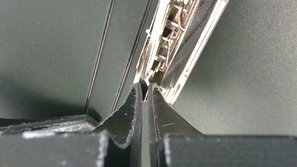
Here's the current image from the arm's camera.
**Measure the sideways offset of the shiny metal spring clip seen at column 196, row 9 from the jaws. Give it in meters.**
right: 0.024

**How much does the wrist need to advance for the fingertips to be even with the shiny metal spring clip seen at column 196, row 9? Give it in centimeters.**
1.2

